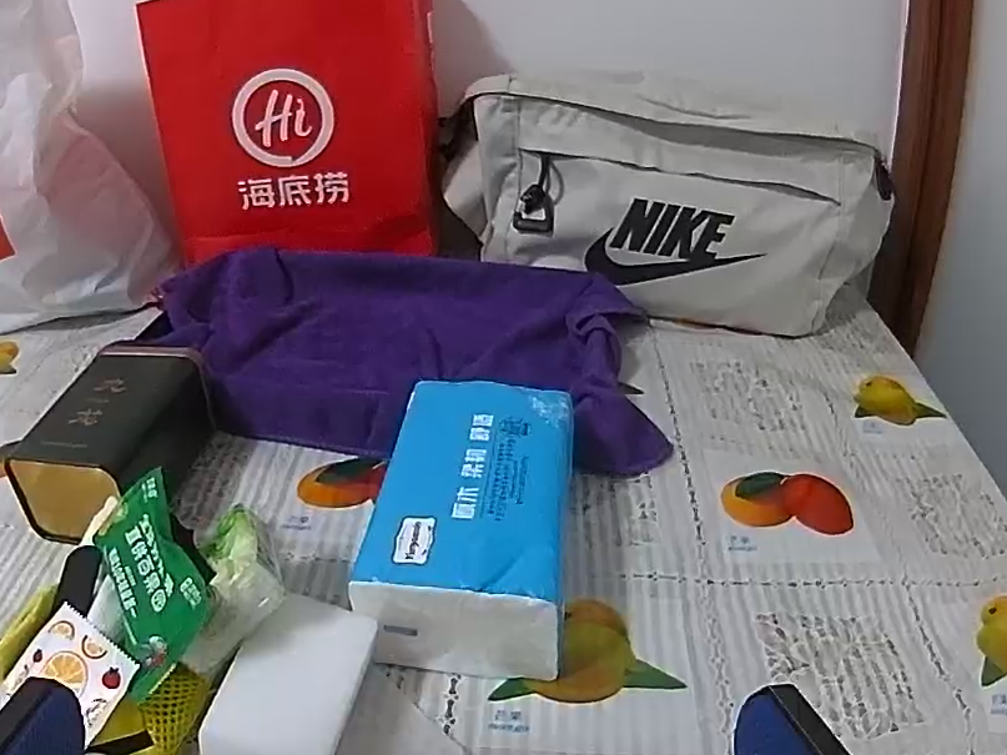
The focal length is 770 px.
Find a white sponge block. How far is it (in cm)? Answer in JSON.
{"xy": [290, 691], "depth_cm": 28.9}
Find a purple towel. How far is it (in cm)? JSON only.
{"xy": [396, 355], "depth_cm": 55.4}
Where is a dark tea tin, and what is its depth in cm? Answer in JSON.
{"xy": [109, 442], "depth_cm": 38.9}
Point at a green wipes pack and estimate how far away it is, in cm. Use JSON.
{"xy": [149, 573], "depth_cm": 32.5}
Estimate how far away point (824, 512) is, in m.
0.403
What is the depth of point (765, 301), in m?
0.556
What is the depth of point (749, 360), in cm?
53.7
